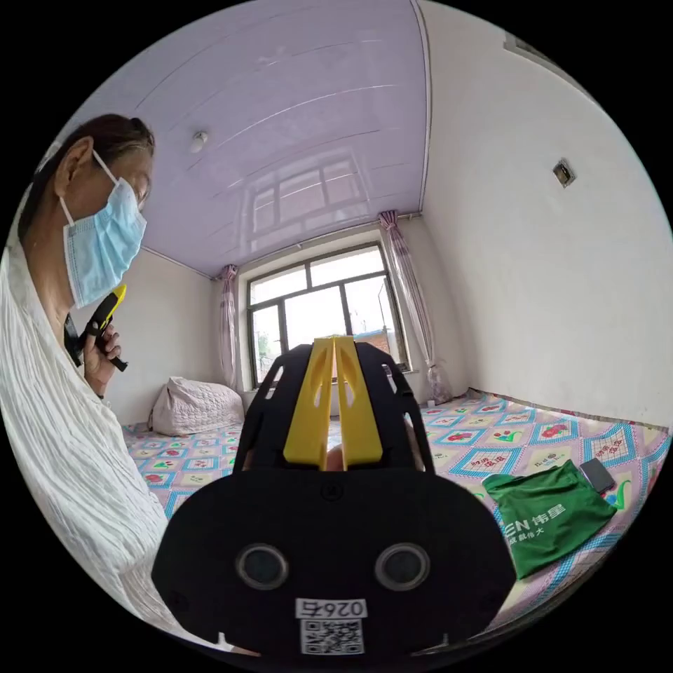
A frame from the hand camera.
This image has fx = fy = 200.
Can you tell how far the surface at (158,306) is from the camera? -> 189.9 centimetres.
